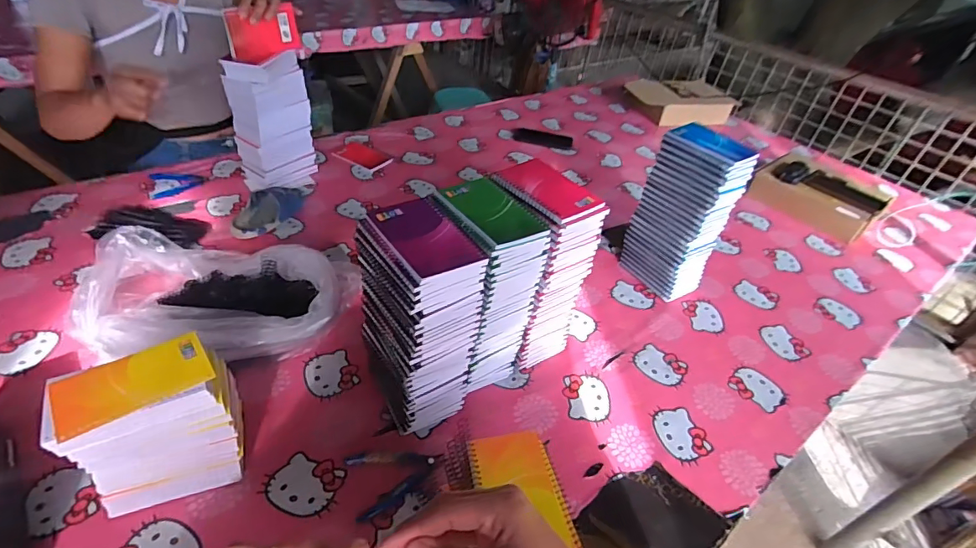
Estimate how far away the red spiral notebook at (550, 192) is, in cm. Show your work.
Edges: (491, 176), (608, 210)
Real size across the view ≈ 15.7 cm
Size in pixels = sqrt((608 - 491)^2 + (210 - 176)^2) = 122 px
Focal length ≈ 480 px
Distance = focal length * real size / size in pixels = 480 * 15.7 / 122 = 61.8 cm
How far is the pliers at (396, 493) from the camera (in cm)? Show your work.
Edges: (343, 461), (441, 461)
Real size across the view ≈ 12.2 cm
Size in pixels = 441 - 343 = 98 px
Distance = focal length * real size / size in pixels = 480 * 12.2 / 98 = 59.8 cm
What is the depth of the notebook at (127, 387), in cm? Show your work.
Edges: (42, 423), (213, 364)
Real size across the view ≈ 17.8 cm
Size in pixels = sqrt((213 - 42)^2 + (423 - 364)^2) = 181 px
Distance = focal length * real size / size in pixels = 480 * 17.8 / 181 = 47.2 cm
